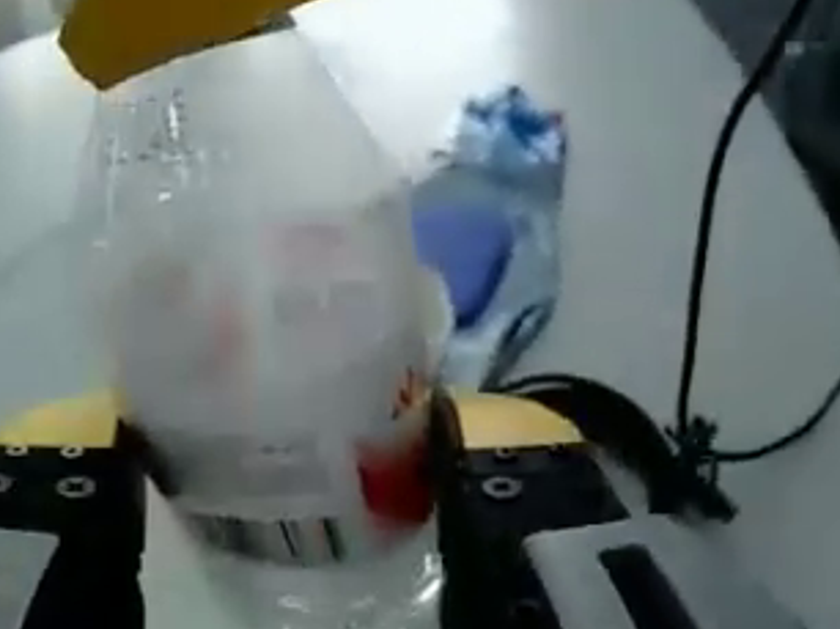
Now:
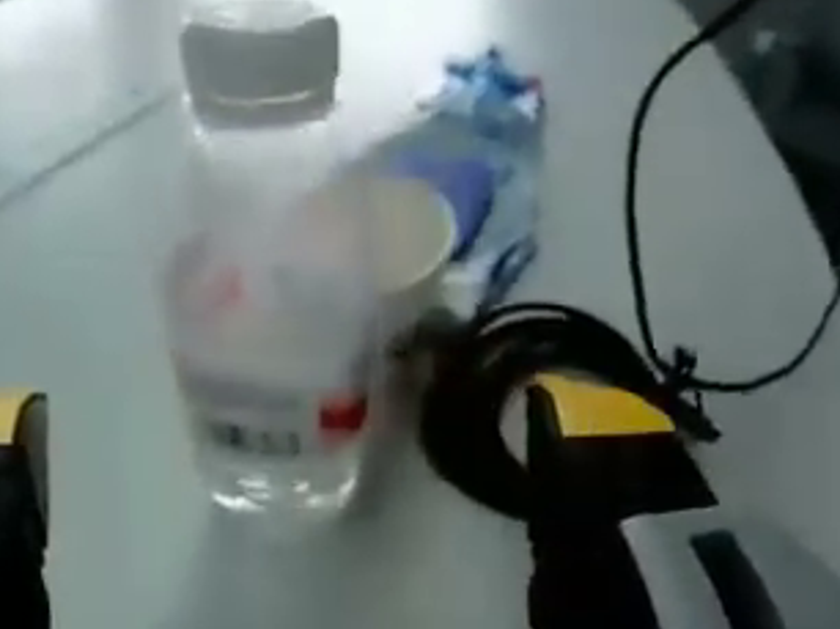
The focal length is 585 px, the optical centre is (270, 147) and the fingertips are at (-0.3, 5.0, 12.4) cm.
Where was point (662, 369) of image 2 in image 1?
[678, 440]
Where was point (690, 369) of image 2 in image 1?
[707, 438]
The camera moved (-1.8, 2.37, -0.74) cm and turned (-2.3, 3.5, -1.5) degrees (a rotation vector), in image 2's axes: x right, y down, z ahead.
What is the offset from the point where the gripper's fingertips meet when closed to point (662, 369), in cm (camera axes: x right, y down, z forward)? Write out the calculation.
In image 1: (678, 440)
Lens distortion: too large to triangulate
Depth ≈ 21.4 cm
Right of the camera ≈ 18.3 cm
Down from the camera ≈ 10.4 cm
From the fingertips = (right, down, depth) − fingertips = (18.3, 10.4, 21.4) − (-0.3, 5.0, 12.4) = (18.6, 5.4, 9.0) cm
If I closed now, would that point be between the fingertips? no
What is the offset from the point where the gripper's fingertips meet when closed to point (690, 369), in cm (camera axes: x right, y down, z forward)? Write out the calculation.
In image 1: (707, 438)
Lens distortion: too large to triangulate
Depth ≈ 20.3 cm
Right of the camera ≈ 19.3 cm
Down from the camera ≈ 10.2 cm
From the fingertips = (right, down, depth) − fingertips = (19.3, 10.2, 20.3) − (-0.3, 5.0, 12.4) = (19.6, 5.2, 7.9) cm
If I closed now, would that point be between the fingertips? no
